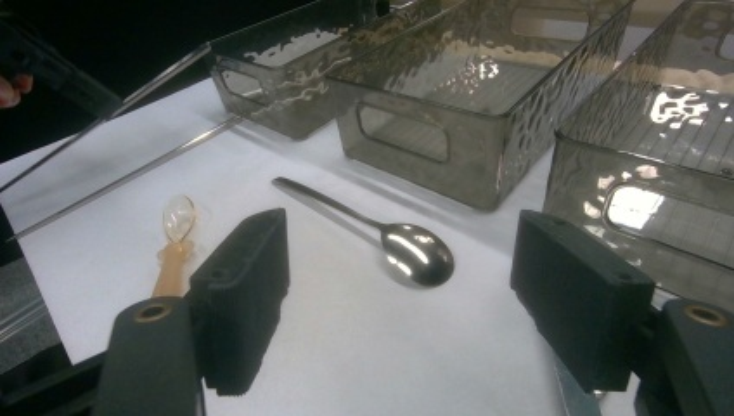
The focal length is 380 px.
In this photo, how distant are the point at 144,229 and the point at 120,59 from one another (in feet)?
1.191

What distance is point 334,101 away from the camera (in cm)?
30.8

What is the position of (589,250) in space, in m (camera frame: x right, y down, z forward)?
(0.046, 0.009, 0.077)

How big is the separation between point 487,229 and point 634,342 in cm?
19.1

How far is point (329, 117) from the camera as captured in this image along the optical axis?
0.391 m

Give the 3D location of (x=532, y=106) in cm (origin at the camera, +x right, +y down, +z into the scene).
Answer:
(10.7, -6.6, 24.3)

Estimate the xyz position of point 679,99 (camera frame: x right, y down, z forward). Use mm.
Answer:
(284, -98, 339)

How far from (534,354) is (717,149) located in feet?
0.780

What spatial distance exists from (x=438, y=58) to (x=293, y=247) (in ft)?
0.887

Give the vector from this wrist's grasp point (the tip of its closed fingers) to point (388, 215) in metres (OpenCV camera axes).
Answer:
(0.008, -0.001, 0.167)

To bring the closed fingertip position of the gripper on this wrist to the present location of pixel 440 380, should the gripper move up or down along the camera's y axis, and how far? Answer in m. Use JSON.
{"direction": "down", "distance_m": 0.078}

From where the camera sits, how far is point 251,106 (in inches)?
15.90

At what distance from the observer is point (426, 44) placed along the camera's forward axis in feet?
1.260

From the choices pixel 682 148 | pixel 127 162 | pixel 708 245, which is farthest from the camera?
pixel 127 162

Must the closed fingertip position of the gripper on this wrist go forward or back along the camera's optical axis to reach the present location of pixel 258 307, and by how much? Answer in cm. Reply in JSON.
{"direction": "back", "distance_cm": 3.8}

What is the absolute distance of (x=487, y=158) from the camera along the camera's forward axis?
9.37 inches

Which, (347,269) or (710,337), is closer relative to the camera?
(710,337)

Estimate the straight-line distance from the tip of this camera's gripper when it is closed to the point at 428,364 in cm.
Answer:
11.0

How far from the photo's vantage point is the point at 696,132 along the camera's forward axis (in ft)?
0.993

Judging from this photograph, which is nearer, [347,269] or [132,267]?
[347,269]

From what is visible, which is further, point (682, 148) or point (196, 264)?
point (682, 148)

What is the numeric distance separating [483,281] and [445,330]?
0.041 metres

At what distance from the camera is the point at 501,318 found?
8.08 inches

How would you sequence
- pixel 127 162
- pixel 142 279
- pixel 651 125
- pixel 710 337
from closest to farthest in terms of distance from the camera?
pixel 710 337
pixel 142 279
pixel 651 125
pixel 127 162

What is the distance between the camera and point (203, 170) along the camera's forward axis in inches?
14.29

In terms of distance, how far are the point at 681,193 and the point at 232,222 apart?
28.1 centimetres

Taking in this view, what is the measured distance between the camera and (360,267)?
0.245 m
